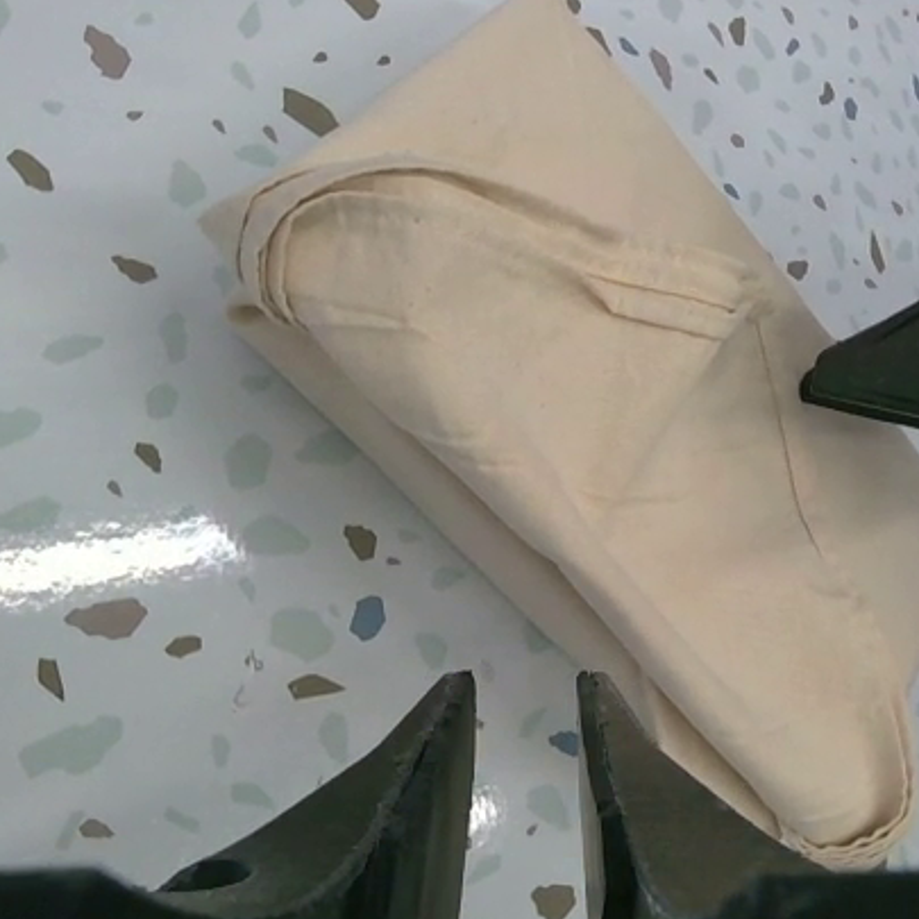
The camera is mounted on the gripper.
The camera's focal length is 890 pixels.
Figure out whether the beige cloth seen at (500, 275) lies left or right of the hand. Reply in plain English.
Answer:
With respect to the fingers, the beige cloth is located on the left.
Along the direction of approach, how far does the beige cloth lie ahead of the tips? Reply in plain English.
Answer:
The remaining forward travel before the fingers are even with the beige cloth is 13.0 cm.
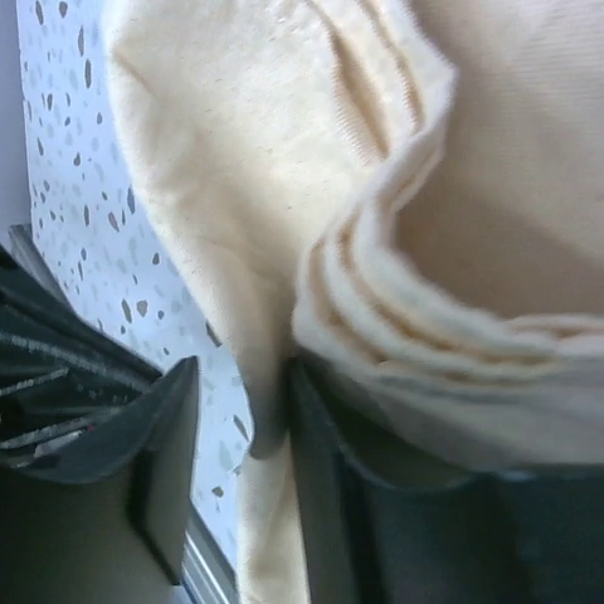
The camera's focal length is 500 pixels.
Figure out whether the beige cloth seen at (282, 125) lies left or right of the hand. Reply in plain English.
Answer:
With respect to the fingers, the beige cloth seen at (282, 125) is located on the right.
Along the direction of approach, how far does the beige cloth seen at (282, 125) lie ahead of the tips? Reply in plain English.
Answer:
The remaining forward travel before the fingers are even with the beige cloth seen at (282, 125) is 3.1 cm.
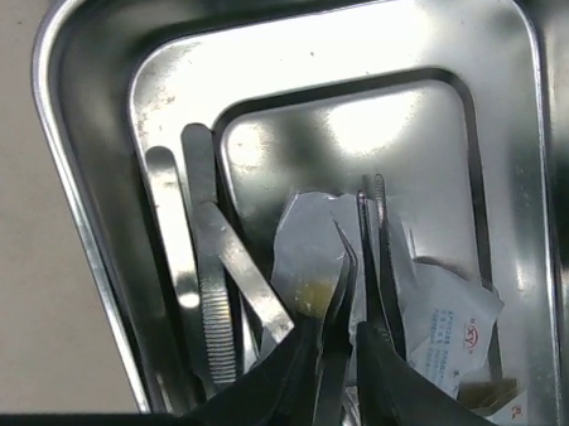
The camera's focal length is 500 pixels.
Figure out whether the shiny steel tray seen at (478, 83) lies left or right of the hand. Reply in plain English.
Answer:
With respect to the fingers, the shiny steel tray is located on the right.
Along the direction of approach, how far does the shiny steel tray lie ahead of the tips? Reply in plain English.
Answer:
The remaining forward travel before the fingers are even with the shiny steel tray is 8.1 cm.
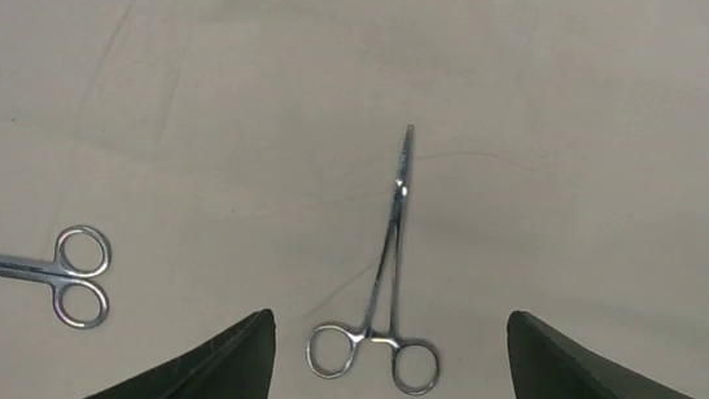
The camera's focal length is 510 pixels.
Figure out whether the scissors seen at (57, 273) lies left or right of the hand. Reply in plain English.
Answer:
With respect to the fingers, the scissors seen at (57, 273) are located on the left.
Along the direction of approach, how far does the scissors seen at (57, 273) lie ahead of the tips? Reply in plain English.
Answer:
The remaining forward travel before the fingers are even with the scissors seen at (57, 273) is 7.9 cm.
